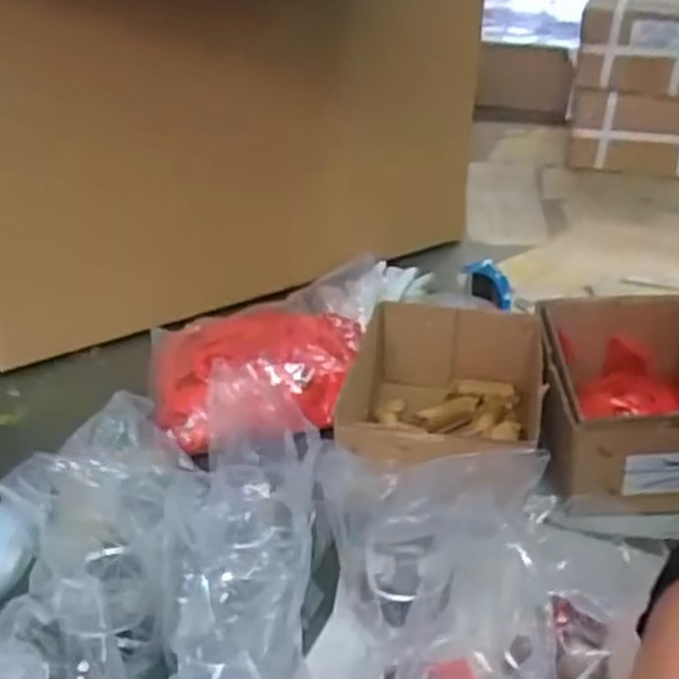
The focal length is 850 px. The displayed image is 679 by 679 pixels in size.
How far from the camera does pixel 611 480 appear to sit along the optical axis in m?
0.627

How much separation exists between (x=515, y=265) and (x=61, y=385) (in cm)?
51.0

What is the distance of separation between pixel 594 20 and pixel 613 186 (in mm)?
236

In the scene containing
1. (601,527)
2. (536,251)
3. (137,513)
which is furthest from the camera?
(536,251)

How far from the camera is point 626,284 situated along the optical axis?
38.86 inches

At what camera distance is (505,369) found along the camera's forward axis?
0.779 meters

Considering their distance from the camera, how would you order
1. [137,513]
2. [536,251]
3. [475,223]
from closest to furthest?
1. [137,513]
2. [536,251]
3. [475,223]

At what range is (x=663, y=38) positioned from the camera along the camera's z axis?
115.6 centimetres

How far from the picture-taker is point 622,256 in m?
1.025

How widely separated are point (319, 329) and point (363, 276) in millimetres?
135

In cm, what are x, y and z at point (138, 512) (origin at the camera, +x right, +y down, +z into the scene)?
(-13.3, 11.6, 56.8)

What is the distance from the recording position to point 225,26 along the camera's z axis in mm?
823

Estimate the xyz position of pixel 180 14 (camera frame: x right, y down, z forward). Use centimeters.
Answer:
(-14.3, -29.5, 79.2)

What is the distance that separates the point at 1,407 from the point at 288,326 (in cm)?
28.7

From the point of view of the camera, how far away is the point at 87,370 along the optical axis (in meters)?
0.841

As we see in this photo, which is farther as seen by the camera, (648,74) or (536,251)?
(648,74)

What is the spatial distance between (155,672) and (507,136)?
1063 mm

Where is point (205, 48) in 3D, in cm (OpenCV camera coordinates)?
(-13.3, -28.9, 86.6)

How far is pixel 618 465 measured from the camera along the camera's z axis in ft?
2.035

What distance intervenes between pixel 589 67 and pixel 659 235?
28.9 centimetres

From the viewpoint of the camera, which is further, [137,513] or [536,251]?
[536,251]

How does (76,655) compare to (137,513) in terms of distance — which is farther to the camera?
(137,513)

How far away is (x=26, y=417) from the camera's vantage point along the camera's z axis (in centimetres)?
80.2
